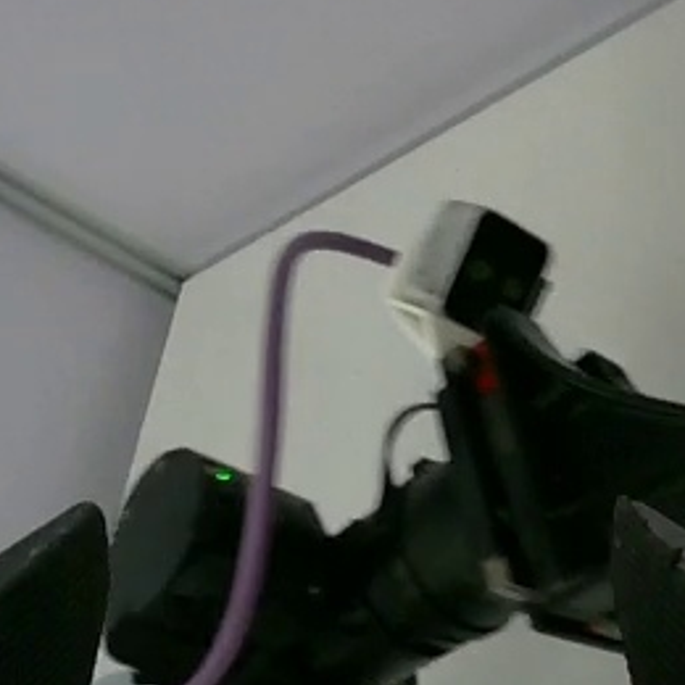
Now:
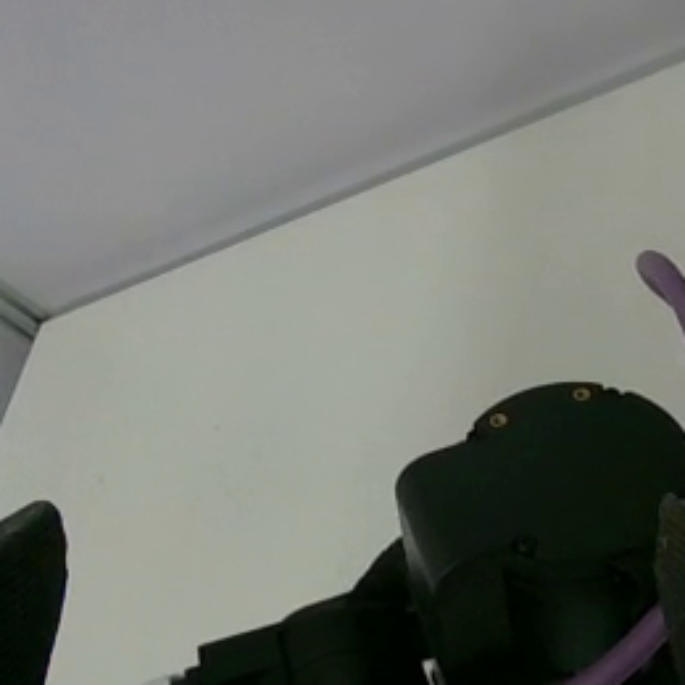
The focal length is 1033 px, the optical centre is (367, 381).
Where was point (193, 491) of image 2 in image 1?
[340, 438]
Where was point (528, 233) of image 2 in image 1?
[668, 128]
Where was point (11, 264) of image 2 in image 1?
[146, 226]
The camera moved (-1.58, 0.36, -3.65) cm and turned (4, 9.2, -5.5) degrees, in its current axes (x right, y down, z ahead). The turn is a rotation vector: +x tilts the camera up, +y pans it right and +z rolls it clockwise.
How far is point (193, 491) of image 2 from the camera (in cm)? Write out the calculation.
Match in image 1: (340, 438)
Lens distortion: small
Corrected for the turn = (340, 438) rotated by (-4, -9.2, 5.5) degrees = (162, 501)
Shift in x = 162 - 193 = -31 px
Pixels from centre = 162 - 367 = -205 px
Depth = (focal length × move right - pixels from centre × move ahead) / shift = (1033 × (-1.58) - (-205) × (-3.65)) / (-31) = (-1632.14 - 748.25) / (-31) = -2380.39 / (-31) = 76.8 cm
